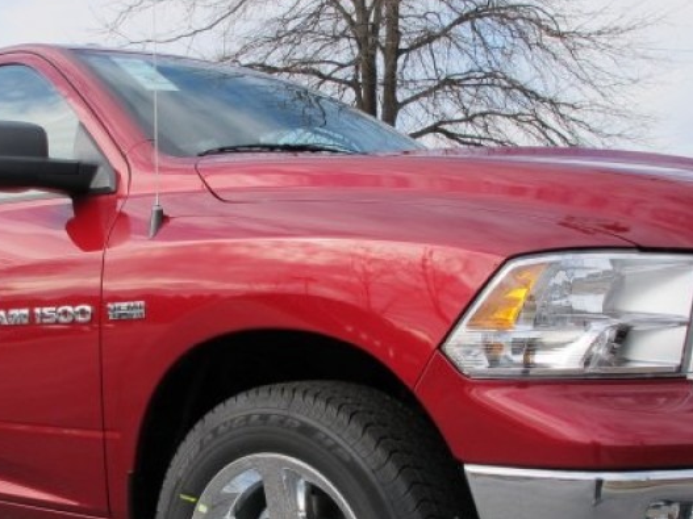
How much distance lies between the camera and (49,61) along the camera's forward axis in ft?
11.7

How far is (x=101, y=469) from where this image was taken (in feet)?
9.89

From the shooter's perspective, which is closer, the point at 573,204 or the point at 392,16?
the point at 573,204

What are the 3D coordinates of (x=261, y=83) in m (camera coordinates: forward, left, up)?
(4.02, 0.30, 0.60)

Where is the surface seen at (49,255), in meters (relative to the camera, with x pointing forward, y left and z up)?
(3.14, 0.81, 0.01)

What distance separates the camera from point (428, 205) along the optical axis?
8.32ft

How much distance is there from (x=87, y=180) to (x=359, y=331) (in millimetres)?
1031

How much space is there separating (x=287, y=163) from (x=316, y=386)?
0.61 meters

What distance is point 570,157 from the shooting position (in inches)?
113

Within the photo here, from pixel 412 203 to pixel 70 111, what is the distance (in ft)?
4.34

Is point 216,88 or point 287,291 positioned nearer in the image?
point 287,291

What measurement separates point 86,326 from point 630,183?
4.63 feet

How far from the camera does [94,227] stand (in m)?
3.08

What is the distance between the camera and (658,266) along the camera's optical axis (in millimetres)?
2359

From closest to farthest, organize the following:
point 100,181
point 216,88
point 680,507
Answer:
1. point 680,507
2. point 100,181
3. point 216,88

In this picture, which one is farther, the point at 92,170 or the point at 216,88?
the point at 216,88

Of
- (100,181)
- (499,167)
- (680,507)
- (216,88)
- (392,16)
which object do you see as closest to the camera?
(680,507)

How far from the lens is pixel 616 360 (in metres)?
2.29

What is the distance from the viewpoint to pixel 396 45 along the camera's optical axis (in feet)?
55.8

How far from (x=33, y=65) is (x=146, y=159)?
2.44 feet

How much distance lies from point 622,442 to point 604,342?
0.22 metres

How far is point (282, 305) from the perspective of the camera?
2.58 metres

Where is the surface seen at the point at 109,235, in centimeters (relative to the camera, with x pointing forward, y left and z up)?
(303, 62, 6)
